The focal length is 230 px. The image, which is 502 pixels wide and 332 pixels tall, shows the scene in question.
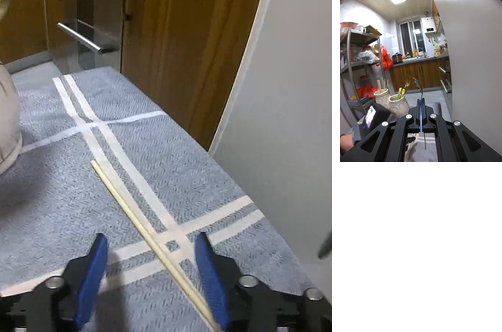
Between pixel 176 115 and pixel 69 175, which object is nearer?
pixel 69 175

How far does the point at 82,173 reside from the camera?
159 mm

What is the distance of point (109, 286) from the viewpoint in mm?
111

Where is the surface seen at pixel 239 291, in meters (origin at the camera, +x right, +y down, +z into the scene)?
(0.028, 0.046, 0.071)

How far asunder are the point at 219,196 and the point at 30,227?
13.5 cm

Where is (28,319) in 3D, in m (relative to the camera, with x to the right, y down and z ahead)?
(-0.042, 0.047, 0.049)

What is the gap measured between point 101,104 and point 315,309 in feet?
0.753

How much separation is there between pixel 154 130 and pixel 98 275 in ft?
0.456

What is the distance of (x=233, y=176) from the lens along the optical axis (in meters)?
0.261

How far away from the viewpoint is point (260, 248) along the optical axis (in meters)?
0.140

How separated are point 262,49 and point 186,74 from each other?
25.4 centimetres

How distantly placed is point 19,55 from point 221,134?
1.542 metres

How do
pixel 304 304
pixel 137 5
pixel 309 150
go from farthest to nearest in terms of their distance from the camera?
pixel 137 5, pixel 309 150, pixel 304 304

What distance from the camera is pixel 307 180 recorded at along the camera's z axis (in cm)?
18.1

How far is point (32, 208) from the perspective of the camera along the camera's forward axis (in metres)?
0.134

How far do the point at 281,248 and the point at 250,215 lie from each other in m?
0.035

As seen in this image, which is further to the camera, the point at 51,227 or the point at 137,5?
the point at 137,5

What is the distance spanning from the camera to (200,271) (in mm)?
104

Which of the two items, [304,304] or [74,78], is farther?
[74,78]

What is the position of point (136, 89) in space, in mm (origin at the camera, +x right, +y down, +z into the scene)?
(-33, -87, 247)

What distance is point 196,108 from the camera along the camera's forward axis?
0.427 meters

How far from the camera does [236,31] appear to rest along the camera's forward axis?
0.927 feet

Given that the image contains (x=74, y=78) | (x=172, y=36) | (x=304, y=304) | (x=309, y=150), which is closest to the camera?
(x=304, y=304)
